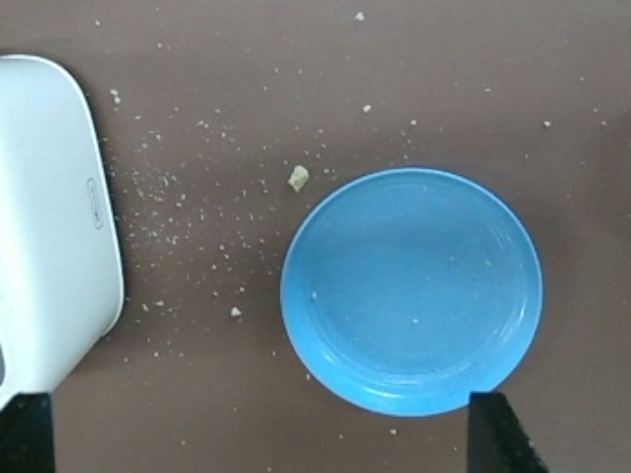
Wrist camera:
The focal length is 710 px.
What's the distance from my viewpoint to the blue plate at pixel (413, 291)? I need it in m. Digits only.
0.552
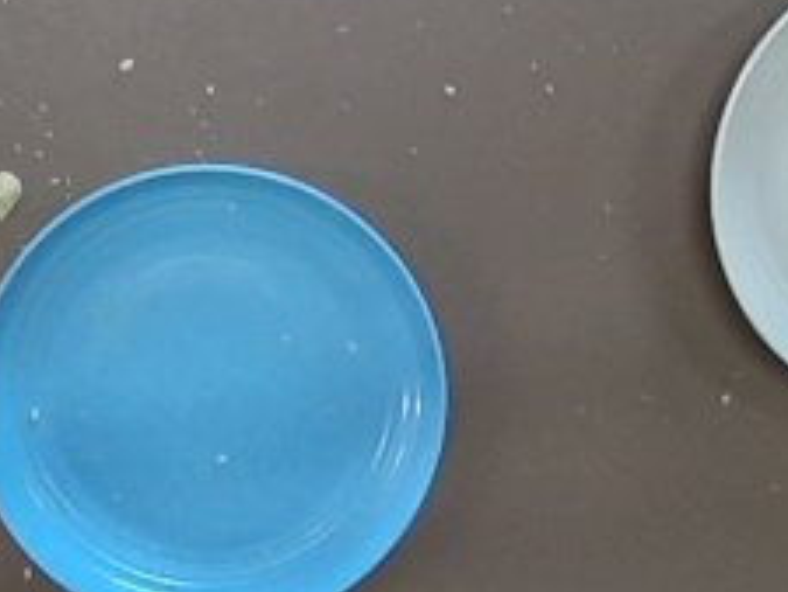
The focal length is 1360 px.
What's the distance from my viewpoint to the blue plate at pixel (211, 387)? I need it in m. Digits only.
0.580
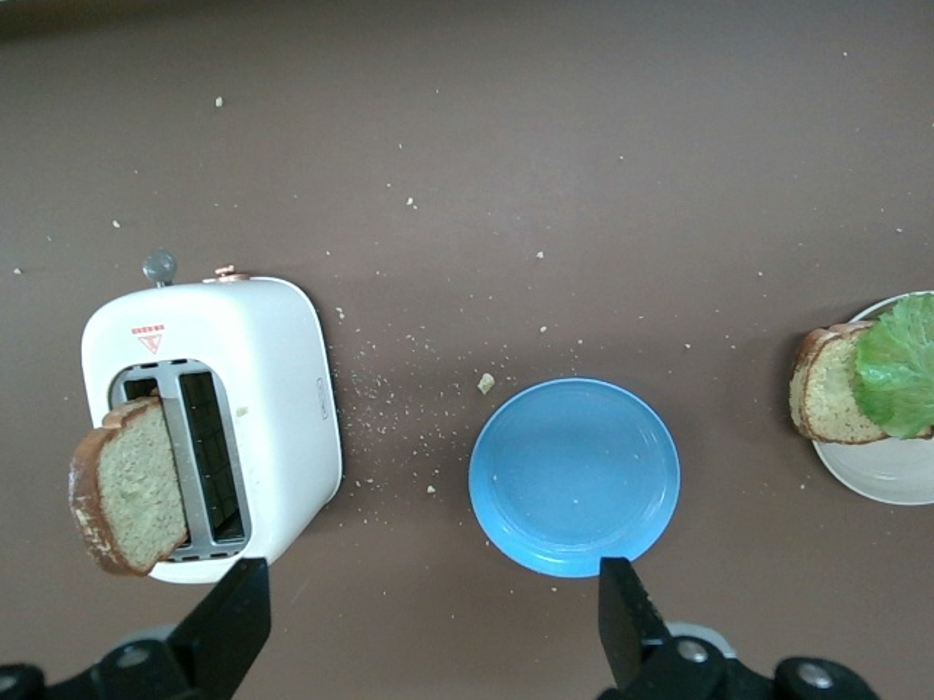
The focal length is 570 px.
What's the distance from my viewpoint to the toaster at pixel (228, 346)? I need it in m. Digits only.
0.389
